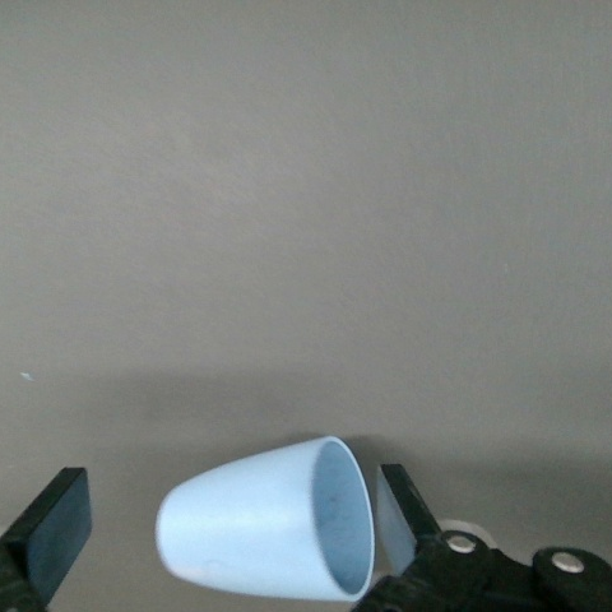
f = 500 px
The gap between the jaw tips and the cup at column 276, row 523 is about 7.8 cm.
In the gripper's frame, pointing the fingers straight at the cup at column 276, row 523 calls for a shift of 1.5 cm to the right and 4.3 cm down.
